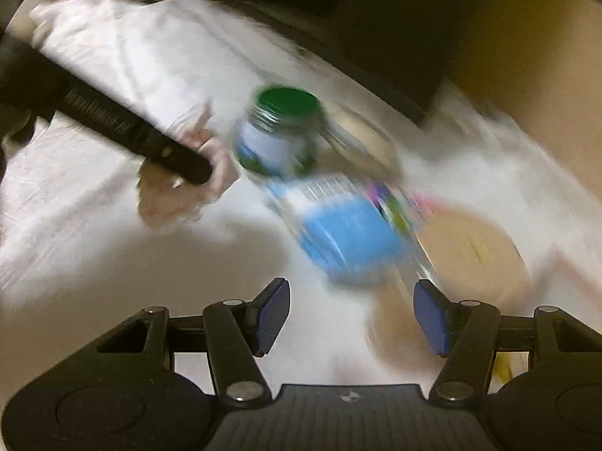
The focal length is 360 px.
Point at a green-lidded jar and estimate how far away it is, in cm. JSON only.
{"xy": [275, 143], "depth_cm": 29.3}
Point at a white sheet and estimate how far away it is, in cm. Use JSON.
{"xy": [68, 259], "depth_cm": 18.1}
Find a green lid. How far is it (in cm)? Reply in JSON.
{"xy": [286, 102], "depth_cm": 30.1}
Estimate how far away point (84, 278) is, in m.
0.183
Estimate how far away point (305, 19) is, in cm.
40.8
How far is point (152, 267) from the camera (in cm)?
21.1
